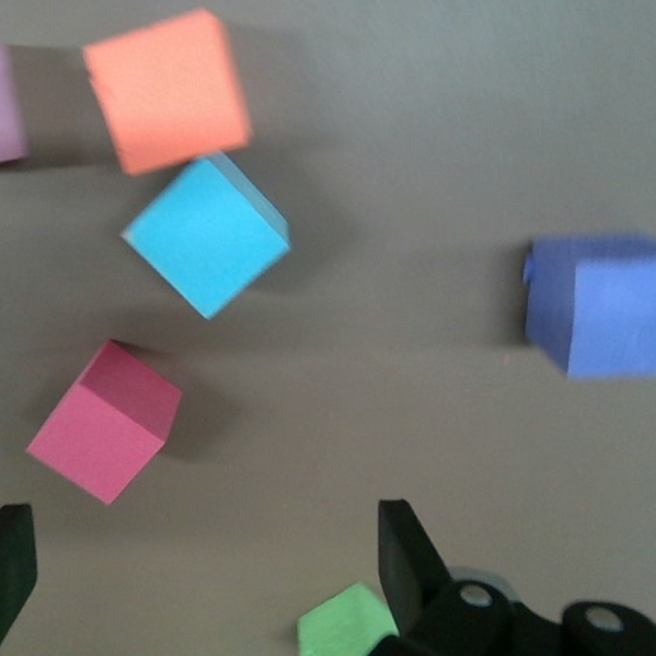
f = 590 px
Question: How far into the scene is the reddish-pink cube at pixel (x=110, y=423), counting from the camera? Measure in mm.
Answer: 331 mm

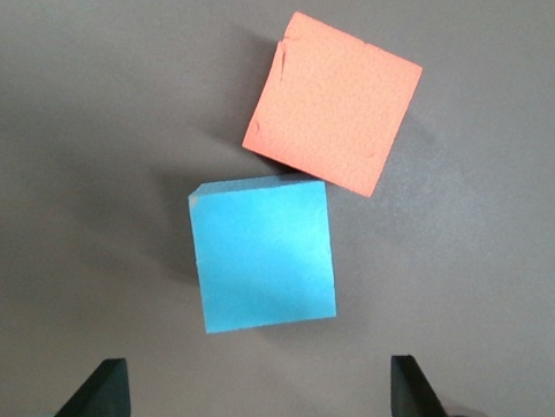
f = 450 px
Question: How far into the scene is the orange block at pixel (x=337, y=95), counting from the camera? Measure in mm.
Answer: 185 mm

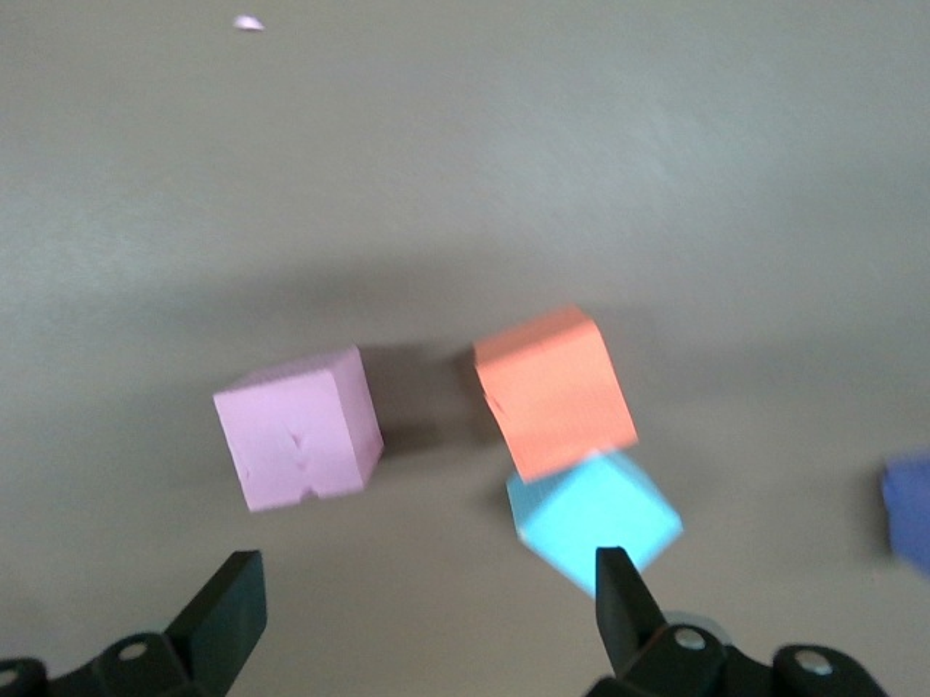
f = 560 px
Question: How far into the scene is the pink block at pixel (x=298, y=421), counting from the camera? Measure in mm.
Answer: 269 mm

